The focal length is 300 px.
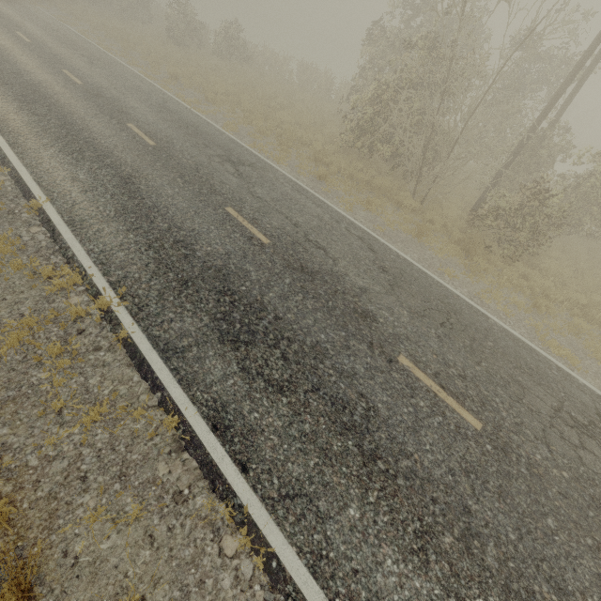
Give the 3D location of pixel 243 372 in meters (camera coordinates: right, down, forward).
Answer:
(-0.93, 1.18, 4.92)

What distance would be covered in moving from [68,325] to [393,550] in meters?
5.82

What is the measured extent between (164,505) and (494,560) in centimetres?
424

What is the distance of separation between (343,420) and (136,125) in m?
11.8

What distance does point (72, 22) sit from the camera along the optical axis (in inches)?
801

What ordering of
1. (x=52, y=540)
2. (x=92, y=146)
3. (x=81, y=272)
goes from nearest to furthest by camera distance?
(x=52, y=540) → (x=81, y=272) → (x=92, y=146)

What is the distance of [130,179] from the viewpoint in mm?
8047

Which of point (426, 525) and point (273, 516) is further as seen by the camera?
point (426, 525)

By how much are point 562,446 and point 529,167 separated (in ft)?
40.4

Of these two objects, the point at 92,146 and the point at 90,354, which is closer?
the point at 90,354

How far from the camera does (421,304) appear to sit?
7.35 m

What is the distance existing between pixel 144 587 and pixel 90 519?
0.92m

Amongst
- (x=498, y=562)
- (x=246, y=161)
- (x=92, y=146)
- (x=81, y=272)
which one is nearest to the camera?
(x=498, y=562)

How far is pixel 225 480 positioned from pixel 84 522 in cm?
156

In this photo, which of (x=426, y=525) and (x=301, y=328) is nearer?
(x=426, y=525)

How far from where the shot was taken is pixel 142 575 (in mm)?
3197

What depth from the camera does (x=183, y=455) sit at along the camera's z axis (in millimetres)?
4035

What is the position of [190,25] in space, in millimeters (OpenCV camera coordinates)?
(-8313, -20695, 22641)

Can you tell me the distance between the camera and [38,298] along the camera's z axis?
5195mm

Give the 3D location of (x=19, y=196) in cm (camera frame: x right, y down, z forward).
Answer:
(-640, -236, 684)

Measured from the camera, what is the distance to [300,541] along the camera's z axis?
3590 mm

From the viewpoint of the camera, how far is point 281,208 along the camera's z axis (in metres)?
8.99

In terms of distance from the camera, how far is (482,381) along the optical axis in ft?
19.7
